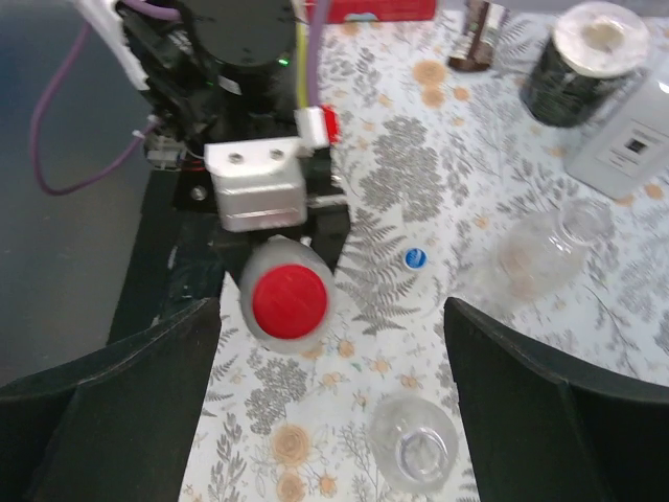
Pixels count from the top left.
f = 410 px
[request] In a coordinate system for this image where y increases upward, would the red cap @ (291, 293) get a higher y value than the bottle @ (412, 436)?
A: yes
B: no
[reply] A
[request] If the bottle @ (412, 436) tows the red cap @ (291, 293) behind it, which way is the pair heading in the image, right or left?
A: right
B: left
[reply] A
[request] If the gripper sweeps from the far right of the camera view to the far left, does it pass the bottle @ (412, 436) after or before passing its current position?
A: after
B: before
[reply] B
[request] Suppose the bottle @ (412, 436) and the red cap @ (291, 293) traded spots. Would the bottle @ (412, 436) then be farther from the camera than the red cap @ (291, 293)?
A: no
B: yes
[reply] A
